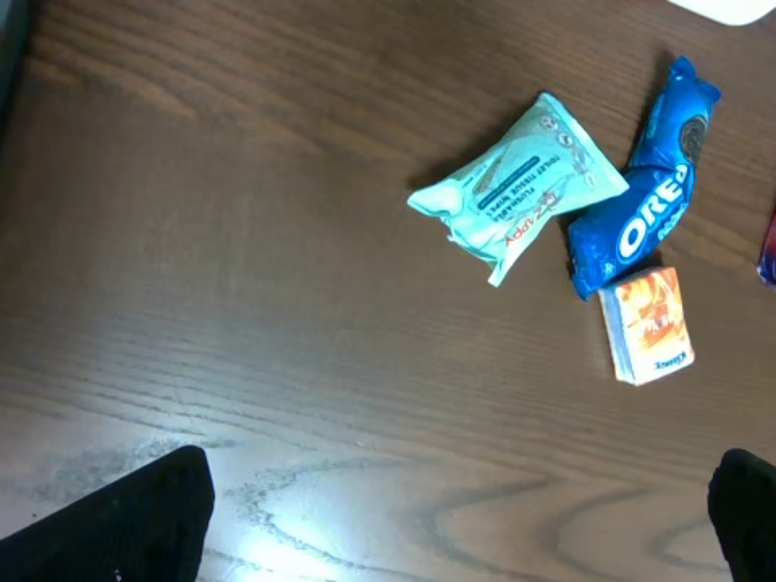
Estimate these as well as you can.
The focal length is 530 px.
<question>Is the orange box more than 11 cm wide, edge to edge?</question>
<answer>No</answer>
